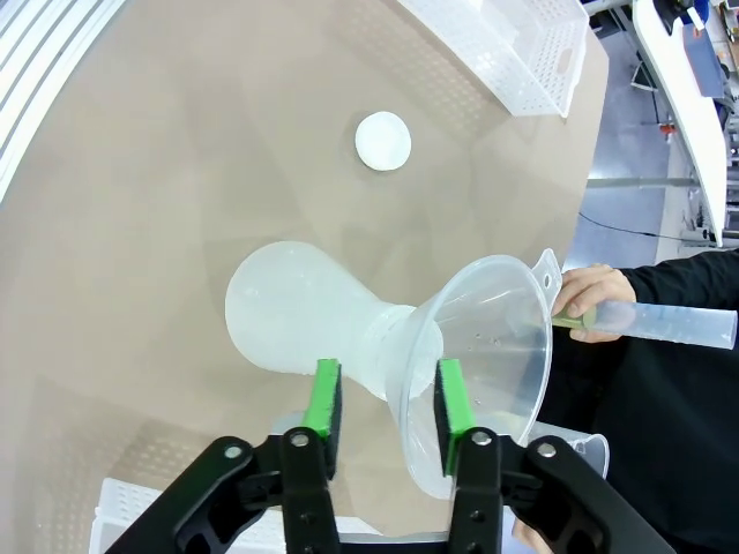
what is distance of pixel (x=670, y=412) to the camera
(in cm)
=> 38.6 cm
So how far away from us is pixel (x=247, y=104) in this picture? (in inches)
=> 11.9 in
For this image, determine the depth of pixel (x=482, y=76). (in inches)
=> 16.9 in
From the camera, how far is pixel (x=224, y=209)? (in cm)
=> 30.4 cm
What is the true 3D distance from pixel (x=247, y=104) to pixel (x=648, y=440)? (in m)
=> 0.545 m
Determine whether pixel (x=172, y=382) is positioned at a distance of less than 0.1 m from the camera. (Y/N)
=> N
